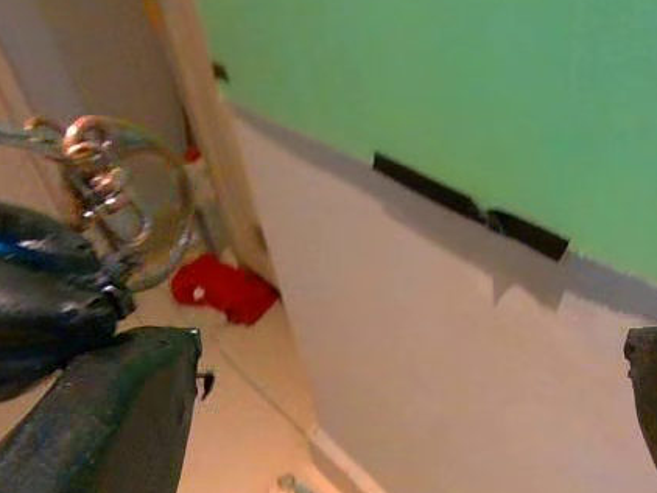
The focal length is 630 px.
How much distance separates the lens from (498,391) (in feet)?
1.628

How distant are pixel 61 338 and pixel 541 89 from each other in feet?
0.957

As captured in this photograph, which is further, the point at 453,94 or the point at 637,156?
the point at 453,94

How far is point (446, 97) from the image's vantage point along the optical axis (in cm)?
38.1

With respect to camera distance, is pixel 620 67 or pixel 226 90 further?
pixel 226 90

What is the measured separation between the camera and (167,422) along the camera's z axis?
86 millimetres

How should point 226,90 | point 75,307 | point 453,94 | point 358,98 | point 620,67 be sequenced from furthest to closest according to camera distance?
point 226,90 → point 358,98 → point 453,94 → point 620,67 → point 75,307

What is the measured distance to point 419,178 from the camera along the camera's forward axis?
0.438m

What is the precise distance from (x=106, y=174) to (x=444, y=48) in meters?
0.299

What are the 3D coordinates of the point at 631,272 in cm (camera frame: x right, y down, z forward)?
(16.0, 1.4, 32.3)

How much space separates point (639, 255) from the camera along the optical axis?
31.4 cm

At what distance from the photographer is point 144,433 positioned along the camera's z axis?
76 mm

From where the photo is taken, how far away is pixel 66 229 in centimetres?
9.6

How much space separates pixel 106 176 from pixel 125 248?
0.040 ft

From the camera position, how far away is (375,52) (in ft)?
1.371

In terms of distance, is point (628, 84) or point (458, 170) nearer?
point (628, 84)

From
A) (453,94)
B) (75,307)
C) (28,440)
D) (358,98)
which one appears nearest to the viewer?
(28,440)

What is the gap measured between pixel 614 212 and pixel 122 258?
0.283 meters

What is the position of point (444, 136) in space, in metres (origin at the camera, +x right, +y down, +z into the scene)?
(0.073, -0.071, 0.399)

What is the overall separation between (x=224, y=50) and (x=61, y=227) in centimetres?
54.4

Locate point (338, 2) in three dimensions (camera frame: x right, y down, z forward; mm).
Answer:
(6, -163, 427)

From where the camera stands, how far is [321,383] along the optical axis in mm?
861

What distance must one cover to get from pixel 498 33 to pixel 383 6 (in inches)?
3.59
